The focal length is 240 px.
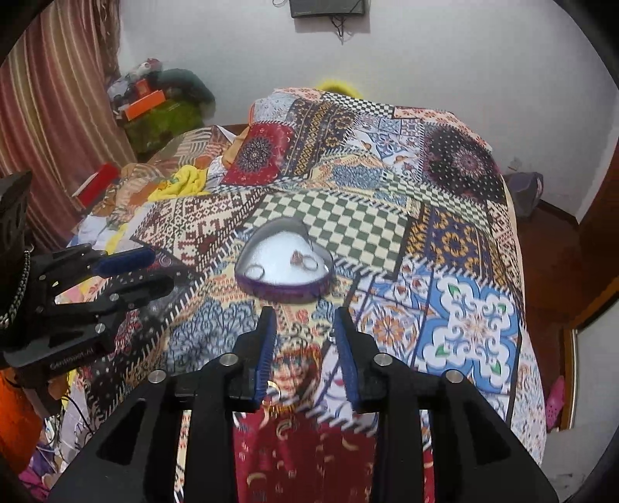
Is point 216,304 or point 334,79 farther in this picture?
point 334,79

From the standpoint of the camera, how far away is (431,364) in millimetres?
186

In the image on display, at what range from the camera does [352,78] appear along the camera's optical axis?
1.068 metres

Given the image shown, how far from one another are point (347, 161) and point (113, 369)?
1.865ft

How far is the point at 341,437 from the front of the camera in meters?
0.140

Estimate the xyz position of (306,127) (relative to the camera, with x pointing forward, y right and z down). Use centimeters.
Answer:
(58.1, 1.4, -34.9)

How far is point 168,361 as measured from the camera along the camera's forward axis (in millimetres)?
194

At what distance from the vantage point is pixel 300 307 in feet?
0.799

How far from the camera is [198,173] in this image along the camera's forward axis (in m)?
0.665

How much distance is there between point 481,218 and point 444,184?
12.5 centimetres

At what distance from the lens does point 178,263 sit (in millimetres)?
295

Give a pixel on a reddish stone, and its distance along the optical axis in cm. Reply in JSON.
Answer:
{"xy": [297, 256], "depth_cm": 25.8}

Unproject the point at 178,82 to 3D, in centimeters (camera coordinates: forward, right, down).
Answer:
(112.0, -81.7, -115.0)

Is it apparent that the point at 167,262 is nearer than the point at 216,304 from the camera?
No

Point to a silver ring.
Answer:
(254, 272)

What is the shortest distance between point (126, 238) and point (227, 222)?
0.227m

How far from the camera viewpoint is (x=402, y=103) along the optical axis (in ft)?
3.564

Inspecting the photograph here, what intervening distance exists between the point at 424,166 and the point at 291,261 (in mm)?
468
